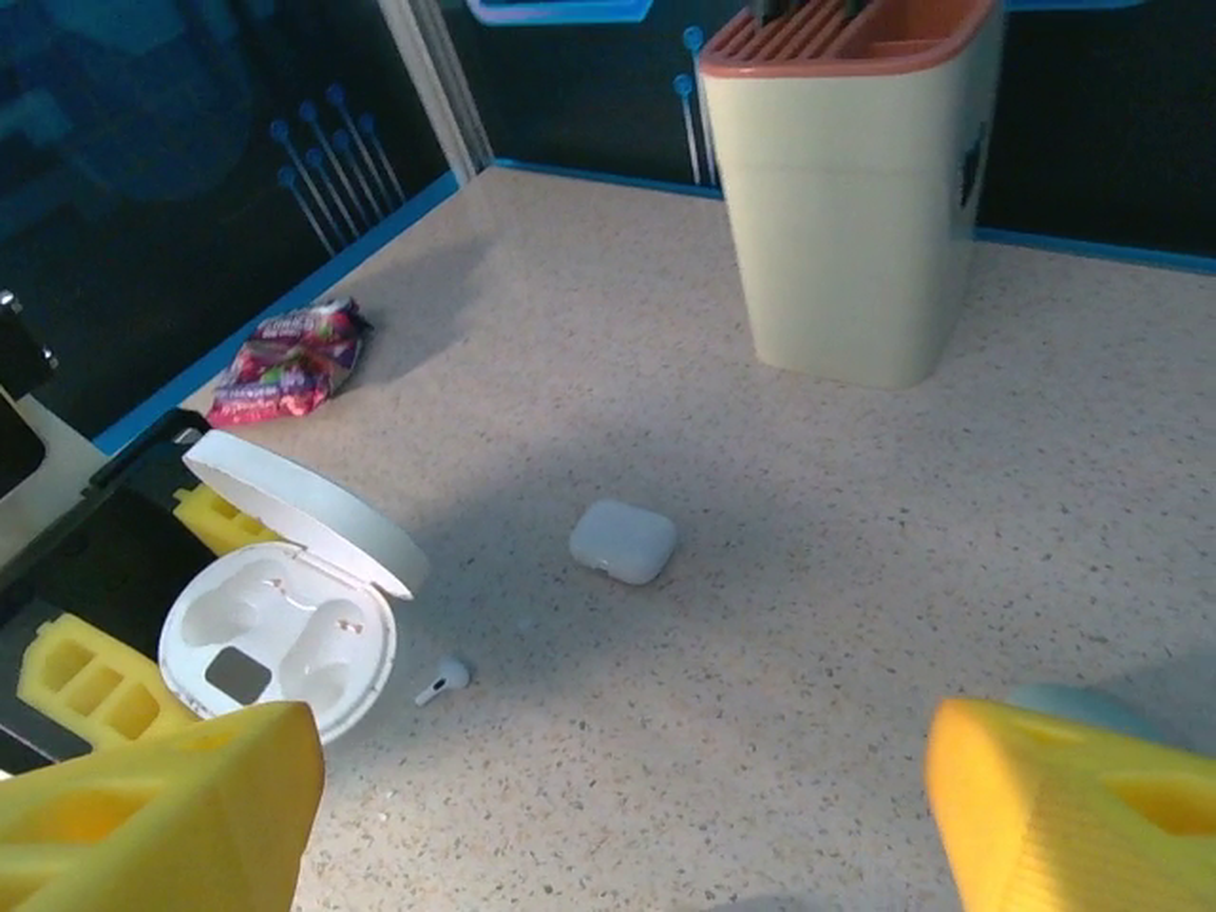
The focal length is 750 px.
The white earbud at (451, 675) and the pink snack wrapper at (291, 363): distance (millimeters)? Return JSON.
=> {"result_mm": 320}
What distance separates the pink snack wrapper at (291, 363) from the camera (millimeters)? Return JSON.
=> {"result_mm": 589}
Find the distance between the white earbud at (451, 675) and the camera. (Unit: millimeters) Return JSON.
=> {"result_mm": 397}
